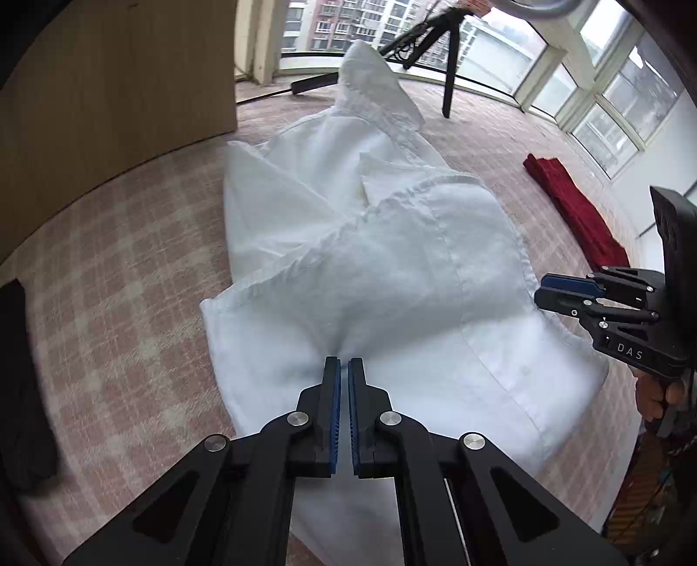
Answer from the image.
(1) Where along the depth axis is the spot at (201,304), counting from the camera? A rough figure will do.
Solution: It's about 13 centimeters away.
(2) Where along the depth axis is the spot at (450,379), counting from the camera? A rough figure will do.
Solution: It's about 13 centimeters away.
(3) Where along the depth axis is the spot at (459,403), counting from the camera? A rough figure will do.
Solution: It's about 13 centimeters away.
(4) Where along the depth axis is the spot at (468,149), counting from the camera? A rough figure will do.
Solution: It's about 29 centimeters away.
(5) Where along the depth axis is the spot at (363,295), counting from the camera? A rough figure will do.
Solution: It's about 13 centimeters away.
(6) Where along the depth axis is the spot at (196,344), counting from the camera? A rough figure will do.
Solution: It's about 13 centimeters away.
